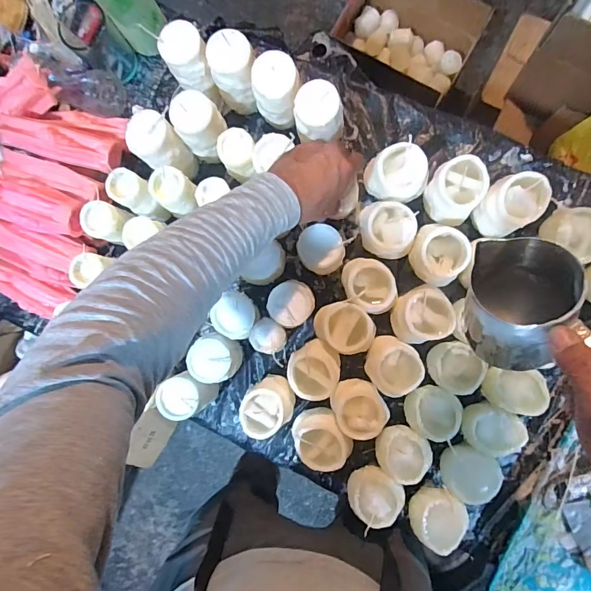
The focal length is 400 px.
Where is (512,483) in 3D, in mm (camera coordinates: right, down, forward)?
(321, 280, 584)

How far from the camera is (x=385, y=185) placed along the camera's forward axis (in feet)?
1.74

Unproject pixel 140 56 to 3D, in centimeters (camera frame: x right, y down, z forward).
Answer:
(-25.2, -38.8, 66.9)

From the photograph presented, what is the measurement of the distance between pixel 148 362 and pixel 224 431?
359 mm

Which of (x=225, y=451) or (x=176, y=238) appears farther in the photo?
(x=225, y=451)

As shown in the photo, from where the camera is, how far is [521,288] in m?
0.39

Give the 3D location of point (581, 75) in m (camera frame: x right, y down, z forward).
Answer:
(0.606, -0.466, 0.864)

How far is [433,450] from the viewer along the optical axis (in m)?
0.53

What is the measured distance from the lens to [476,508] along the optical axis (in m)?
0.59

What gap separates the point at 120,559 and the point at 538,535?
4.255ft

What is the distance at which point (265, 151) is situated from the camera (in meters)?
0.53

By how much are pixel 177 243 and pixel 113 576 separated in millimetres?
1468

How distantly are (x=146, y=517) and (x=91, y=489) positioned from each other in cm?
133.2

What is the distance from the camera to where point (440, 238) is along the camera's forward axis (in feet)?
1.76

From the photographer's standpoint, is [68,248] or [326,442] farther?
[68,248]

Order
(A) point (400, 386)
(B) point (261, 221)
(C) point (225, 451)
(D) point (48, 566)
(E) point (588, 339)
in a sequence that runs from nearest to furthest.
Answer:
1. (D) point (48, 566)
2. (E) point (588, 339)
3. (B) point (261, 221)
4. (A) point (400, 386)
5. (C) point (225, 451)

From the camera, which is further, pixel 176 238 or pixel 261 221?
pixel 261 221

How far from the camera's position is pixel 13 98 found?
0.62 metres

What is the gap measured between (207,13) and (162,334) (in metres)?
1.46

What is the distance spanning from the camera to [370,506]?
53.3 centimetres

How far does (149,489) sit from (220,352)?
3.535ft

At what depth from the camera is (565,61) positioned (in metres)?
0.85

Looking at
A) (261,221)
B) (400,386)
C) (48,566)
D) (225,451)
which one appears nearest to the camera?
(48,566)
